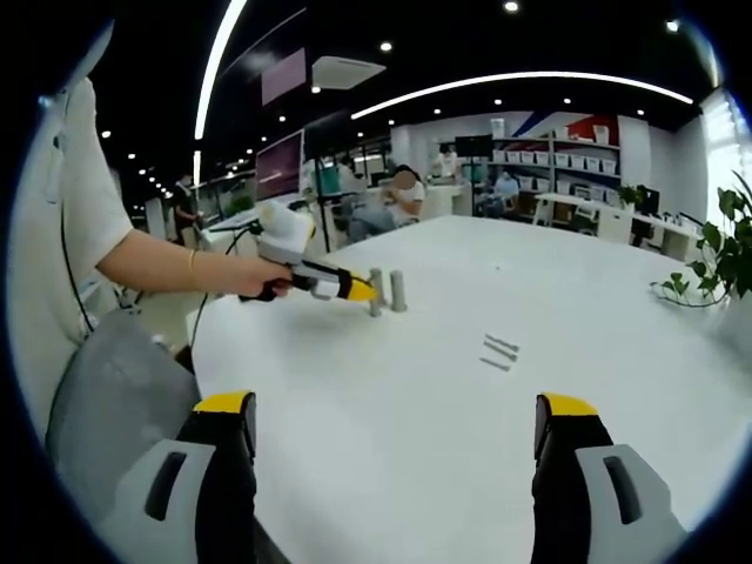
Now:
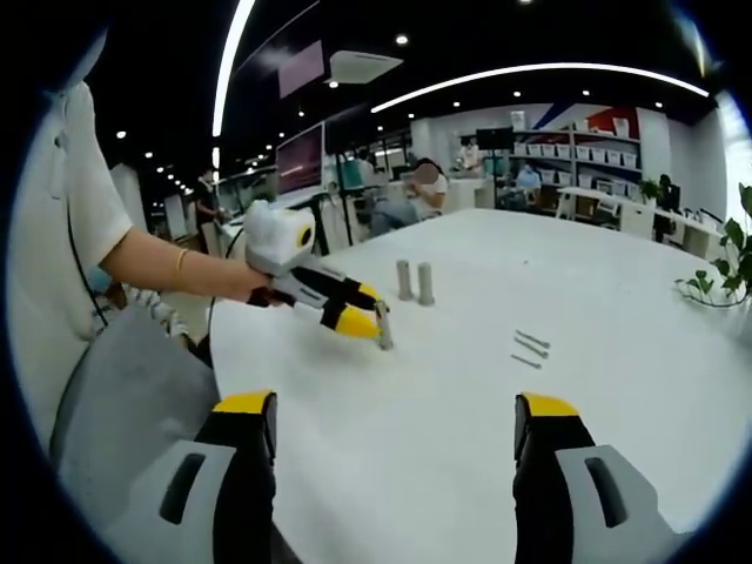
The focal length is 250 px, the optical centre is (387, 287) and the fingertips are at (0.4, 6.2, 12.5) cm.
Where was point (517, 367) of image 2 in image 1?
[486, 370]
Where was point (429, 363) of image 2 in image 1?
[402, 367]
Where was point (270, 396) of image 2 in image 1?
[249, 396]
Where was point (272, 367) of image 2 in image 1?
[254, 370]
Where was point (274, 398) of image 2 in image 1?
[253, 398]
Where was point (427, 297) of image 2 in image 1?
[399, 304]
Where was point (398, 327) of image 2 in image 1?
[375, 332]
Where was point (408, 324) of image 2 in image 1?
[383, 330]
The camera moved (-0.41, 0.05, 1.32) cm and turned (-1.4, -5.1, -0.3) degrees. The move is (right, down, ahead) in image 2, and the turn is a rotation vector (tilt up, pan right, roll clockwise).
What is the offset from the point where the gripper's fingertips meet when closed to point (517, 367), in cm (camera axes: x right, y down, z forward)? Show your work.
Match in image 1: (486, 370)
Lens distortion: too large to triangulate
Depth by eye ~ 23.7 cm
Right of the camera ~ 14.2 cm
Down from the camera ~ 8.8 cm
Offset = (right, down, depth) - fingertips = (14.2, 8.8, 23.7) - (0.4, 6.2, 12.5) = (13.8, 2.6, 11.2) cm
Would the fingertips close on that exact spot? no
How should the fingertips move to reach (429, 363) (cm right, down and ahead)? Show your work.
Match in image 1: (402, 367)
Lens distortion: small
Corrected for the turn = (402, 367) rotated by (1.4, 5.1, 0.3) degrees = (424, 361)
Shift in x = 424 - 429 = -5 px, too small to triangulate
Depth by eye ~ 27.1 cm
Right of the camera ~ 4.7 cm
Down from the camera ~ 8.7 cm
Offset = (right, down, depth) - fingertips = (4.7, 8.7, 27.1) - (0.4, 6.2, 12.5) = (4.3, 2.5, 14.6) cm
Would the fingertips close on that exact spot? no
